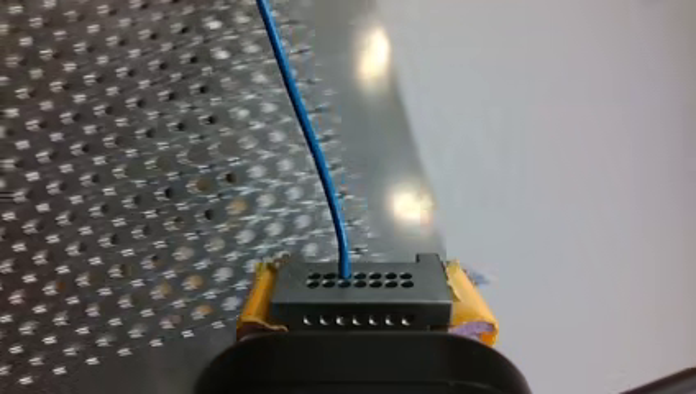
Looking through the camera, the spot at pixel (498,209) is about 379 millimetres away.
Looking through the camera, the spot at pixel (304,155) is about 332 millimetres away.
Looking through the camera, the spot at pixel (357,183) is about 339 millimetres away.
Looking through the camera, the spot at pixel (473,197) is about 374 millimetres away.
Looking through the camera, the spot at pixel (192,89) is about 320 millimetres away.
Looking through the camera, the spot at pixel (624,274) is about 406 millimetres away.
